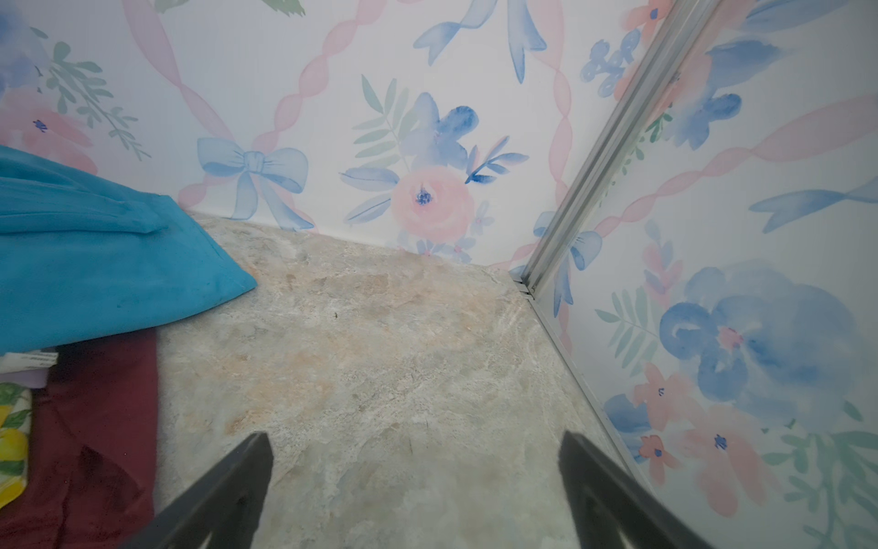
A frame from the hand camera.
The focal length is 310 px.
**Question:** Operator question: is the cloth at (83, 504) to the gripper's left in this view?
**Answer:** Yes.

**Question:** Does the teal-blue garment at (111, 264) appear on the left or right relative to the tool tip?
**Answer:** Pretty sure it's left.

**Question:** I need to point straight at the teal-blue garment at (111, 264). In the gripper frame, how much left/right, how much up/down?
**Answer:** Move the gripper 27.1 centimeters to the left and 2.9 centimeters down.

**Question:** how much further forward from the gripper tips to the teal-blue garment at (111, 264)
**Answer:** Close to 19.3 centimeters.

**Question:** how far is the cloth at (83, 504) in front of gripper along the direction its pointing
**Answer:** 4.4 centimeters more.

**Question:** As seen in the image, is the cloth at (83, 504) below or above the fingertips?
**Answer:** In the image, the cloth at (83, 504) is below the fingertips.

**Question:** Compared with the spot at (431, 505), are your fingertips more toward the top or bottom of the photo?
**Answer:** The fingertips are nearer the top of the photo than the spot at (431, 505).

